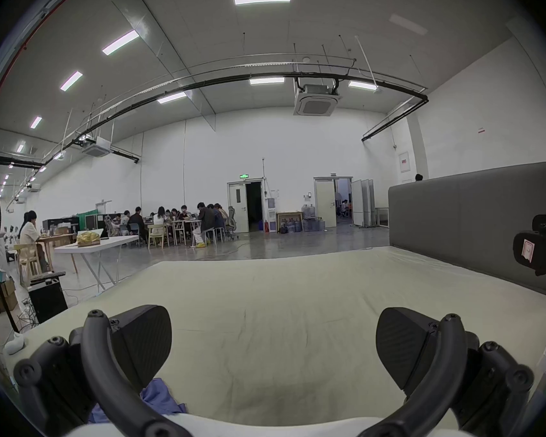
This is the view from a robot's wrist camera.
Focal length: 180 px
Estimate how far from the lens the surface at column 160, row 205 is. Give it in cm. Answer: About 723 cm.
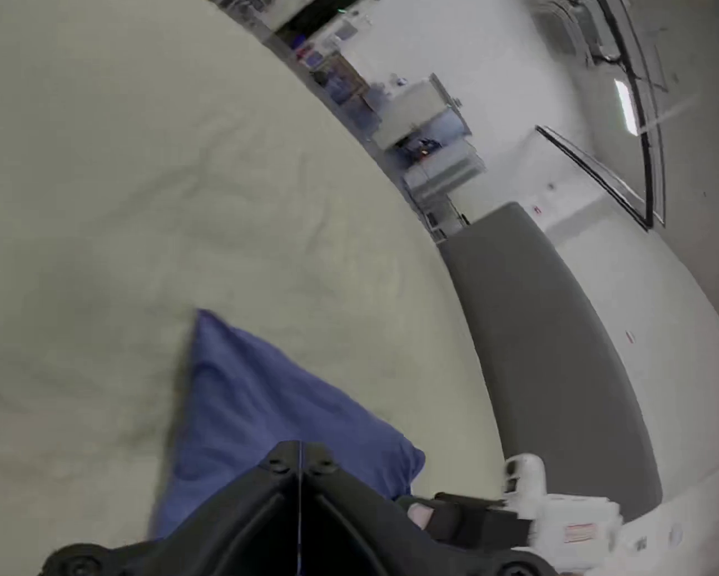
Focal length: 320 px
Estimate how far from the lens the surface at column 154, row 480 is. Give it in cm. Answer: About 13 cm.
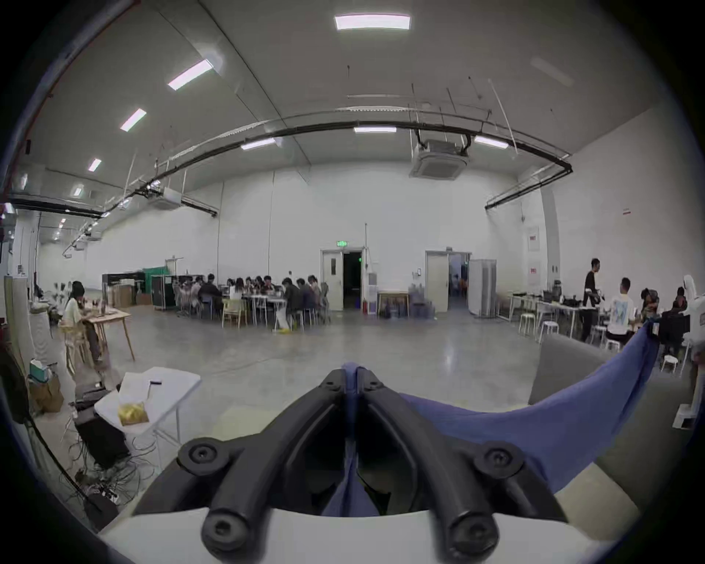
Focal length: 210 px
Estimate how far from the lens the surface at column 320, row 335 is. Give it in cm. Answer: About 453 cm.
